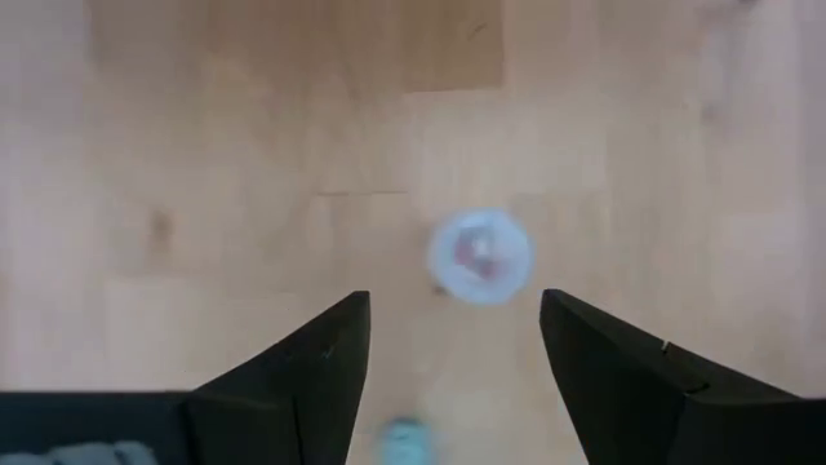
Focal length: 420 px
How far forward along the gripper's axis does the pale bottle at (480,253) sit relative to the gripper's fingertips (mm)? ~78 millimeters
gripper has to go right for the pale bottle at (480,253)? yes
